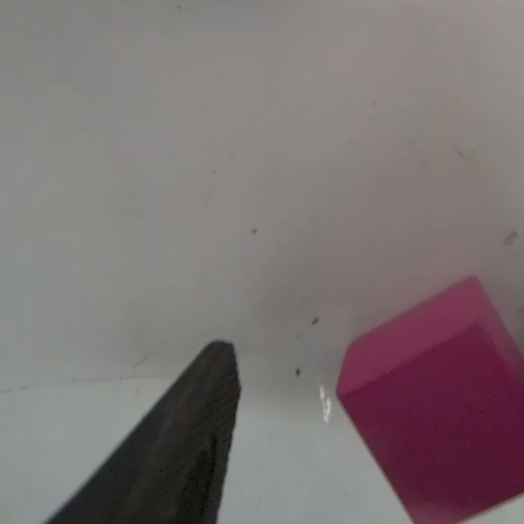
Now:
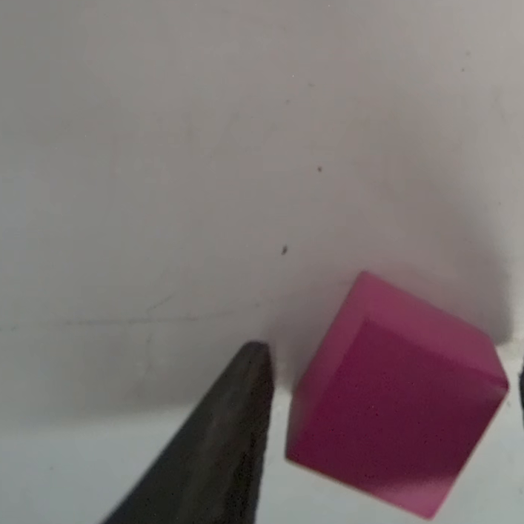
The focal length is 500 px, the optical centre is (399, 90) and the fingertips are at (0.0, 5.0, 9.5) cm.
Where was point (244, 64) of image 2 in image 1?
[173, 146]
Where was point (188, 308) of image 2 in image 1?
[168, 365]
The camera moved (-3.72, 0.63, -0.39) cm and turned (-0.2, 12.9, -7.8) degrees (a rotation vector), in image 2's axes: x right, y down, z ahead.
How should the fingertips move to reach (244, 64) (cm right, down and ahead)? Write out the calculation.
Same point in image 1: (173, 146)
Lens distortion: small
Corrected for the turn = (173, 146) rotated by (0.2, -12.9, 7.8) degrees = (13, 108)
Parallax in x = 13 − 244 = -231 px
Pixels from centre = 13 − 399 = -386 px
Depth = (focal length × move right − pixels from centre × move ahead) / parallax = (500 × (-3.72) − (-386) × (-0.39)) / (-231) = (-1860 − 150.54) / (-231) = -2010.54 / (-231) = 8.7 cm
Right of the camera = (x − centre x) × depth / focal length = (244 − 399) × 8.7 / 500 = -2.7 cm
Down from the camera = (y − centre y) × depth / focal length = (64 − 90) × 8.7 / 500 = -0.5 cm
Offset = (right, down, depth) − fingertips = (-2.7, -0.5, 8.7) − (0.0, 5.0, 9.5) = (-2.7, -5.5, -0.8) cm
Between the fingers? no
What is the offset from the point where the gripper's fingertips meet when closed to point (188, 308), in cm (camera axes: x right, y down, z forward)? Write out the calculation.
Same point in image 1: (168, 365)
Lens distortion: small
Corrected for the turn = (168, 365) rotated by (0.2, -12.9, 7.8) degrees = (-30, 358)
Parallax in x = -30 − 188 = -218 px
Pixels from centre = -30 − 399 = -429 px
Depth = (focal length × move right − pixels from centre × move ahead) / parallax = (500 × (-3.72) − (-429) × (-0.39)) / (-218) = (-1860 − 167.31) / (-218) = -2027.31 / (-218) = 9.3 cm
Right of the camera ≈ -3.9 cm
Down from the camera ≈ 3.8 cm
Offset = (right, down, depth) − fingertips = (-3.9, 3.8, 9.3) − (0.0, 5.0, 9.5) = (-3.9, -1.2, -0.2) cm
Between the fingers? maybe
